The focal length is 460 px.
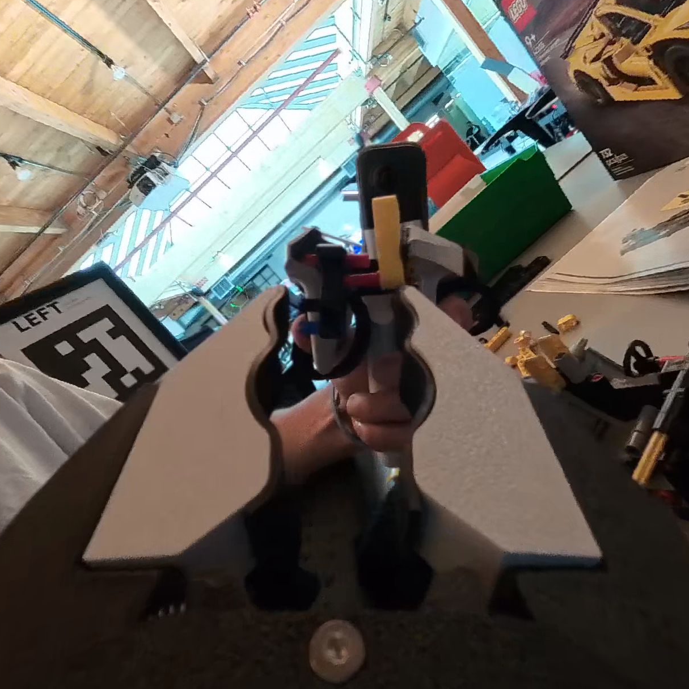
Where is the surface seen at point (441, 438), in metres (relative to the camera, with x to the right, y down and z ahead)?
(0.017, 0.017, 0.081)

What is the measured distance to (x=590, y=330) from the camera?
1.111ft

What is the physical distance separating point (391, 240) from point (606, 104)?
1.609 ft

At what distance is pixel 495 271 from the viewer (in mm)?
619

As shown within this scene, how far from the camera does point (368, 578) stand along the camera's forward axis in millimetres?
270

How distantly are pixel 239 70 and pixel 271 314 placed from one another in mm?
5701

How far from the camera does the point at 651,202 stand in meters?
0.43

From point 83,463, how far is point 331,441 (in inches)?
12.31

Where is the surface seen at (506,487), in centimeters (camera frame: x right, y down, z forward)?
(2.6, 2.2, 7.3)

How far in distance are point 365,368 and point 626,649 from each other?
0.685 feet

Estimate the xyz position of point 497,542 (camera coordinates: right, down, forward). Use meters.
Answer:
(0.022, 0.028, 0.065)

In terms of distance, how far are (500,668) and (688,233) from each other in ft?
1.22

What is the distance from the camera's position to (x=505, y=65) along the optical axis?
327.6 cm

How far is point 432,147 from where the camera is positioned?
1.47 m

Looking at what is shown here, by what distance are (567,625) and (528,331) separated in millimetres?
355

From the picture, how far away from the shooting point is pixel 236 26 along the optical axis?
4.74 meters

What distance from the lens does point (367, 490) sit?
362 millimetres

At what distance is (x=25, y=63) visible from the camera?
3.35m
